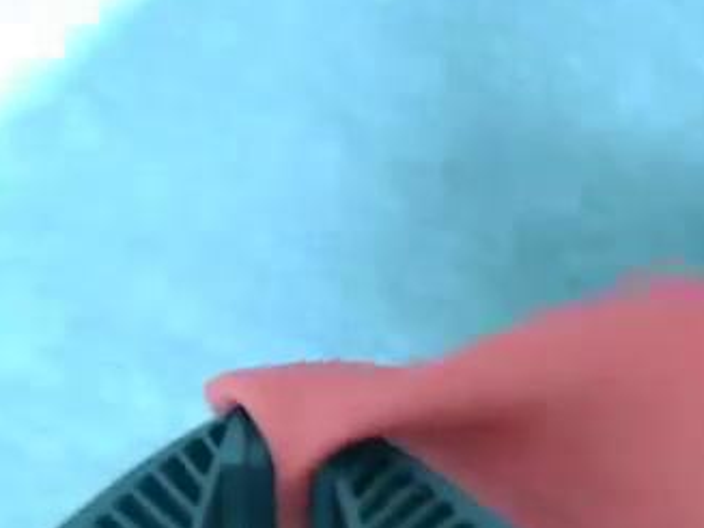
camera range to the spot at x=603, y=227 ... 29.8 centimeters
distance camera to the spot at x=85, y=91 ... 35.9 centimeters
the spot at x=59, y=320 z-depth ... 33.3 centimeters
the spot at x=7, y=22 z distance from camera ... 35.7 centimeters
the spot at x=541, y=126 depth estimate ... 31.3 centimeters
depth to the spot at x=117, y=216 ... 34.0 centimeters
